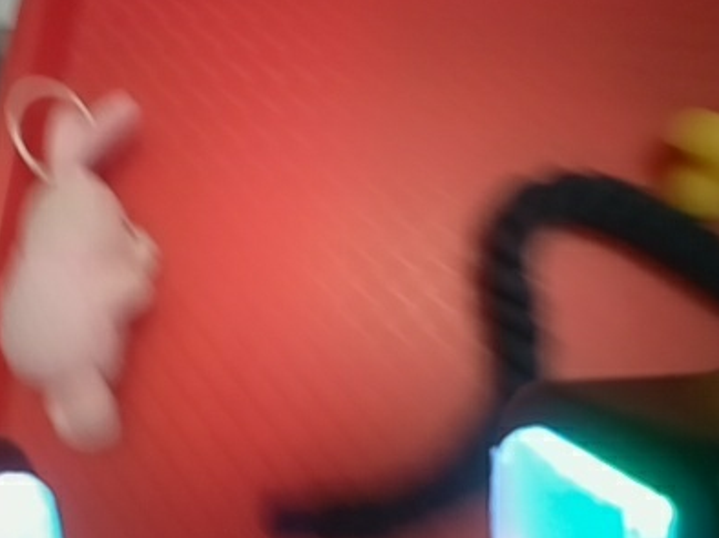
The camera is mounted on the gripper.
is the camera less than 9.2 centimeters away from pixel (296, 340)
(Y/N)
N
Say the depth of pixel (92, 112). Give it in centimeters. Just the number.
20.0
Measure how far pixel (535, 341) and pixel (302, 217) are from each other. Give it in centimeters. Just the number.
8.4
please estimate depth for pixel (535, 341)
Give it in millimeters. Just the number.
195
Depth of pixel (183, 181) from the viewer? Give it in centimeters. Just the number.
20.0
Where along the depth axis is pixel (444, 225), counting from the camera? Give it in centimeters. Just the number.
20.1
